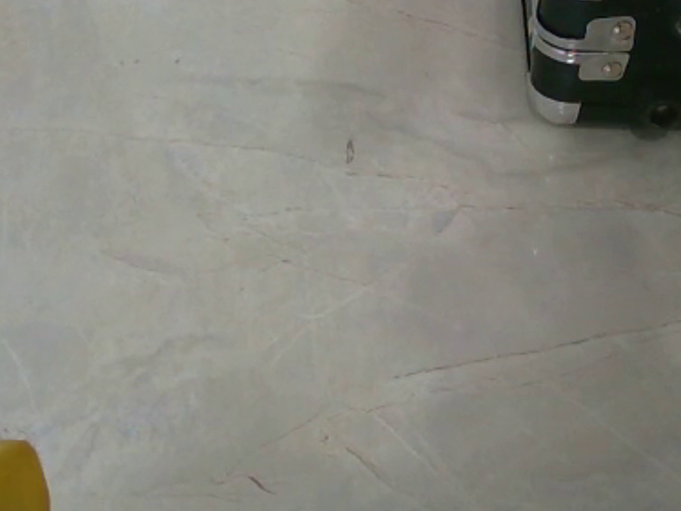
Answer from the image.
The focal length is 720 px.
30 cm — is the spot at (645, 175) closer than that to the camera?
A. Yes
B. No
A.
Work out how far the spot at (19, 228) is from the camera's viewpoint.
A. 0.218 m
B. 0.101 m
A.
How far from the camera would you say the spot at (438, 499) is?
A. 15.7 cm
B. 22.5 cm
A.
